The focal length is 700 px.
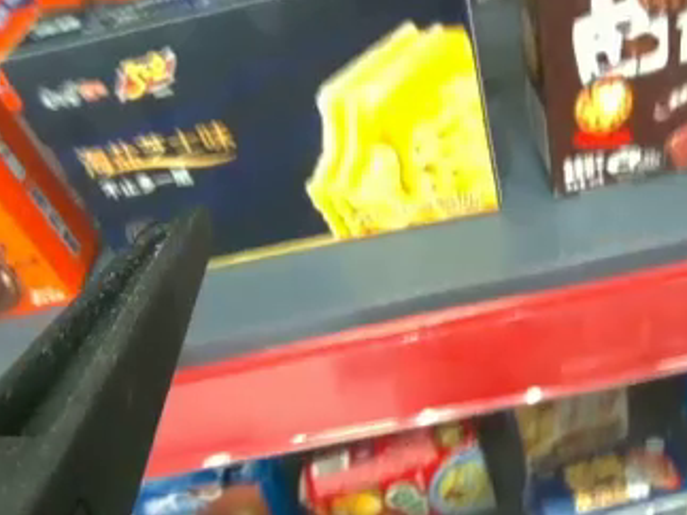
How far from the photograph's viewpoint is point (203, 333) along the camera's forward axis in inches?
11.14

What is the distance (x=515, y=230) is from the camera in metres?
0.274

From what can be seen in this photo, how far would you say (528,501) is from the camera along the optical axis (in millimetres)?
475

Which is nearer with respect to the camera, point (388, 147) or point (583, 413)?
point (388, 147)

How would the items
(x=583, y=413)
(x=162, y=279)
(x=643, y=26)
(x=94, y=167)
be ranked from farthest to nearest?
(x=583, y=413)
(x=94, y=167)
(x=643, y=26)
(x=162, y=279)

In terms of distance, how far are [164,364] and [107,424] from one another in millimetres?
19

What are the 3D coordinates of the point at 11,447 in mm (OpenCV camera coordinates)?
(-35, 20, 77)

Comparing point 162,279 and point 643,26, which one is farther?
point 643,26

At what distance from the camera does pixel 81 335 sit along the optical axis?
0.307 ft

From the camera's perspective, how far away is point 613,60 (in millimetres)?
240

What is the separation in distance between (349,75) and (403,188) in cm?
5.3

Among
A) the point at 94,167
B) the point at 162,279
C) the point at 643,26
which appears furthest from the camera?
the point at 94,167

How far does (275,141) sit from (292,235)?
0.046m

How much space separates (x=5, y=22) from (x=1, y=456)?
0.438 meters

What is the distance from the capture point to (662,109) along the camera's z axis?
0.830ft

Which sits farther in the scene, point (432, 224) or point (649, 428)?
point (649, 428)

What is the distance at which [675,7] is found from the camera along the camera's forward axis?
0.747 ft

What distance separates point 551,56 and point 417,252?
9.1cm

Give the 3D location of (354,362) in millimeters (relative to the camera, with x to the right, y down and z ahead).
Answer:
(5, 40, 265)

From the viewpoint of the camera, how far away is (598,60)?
9.46 inches

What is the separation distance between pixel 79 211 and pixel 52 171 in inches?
0.88

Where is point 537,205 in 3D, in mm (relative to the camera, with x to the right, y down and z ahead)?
(80, -21, 282)

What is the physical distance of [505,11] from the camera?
41.3cm
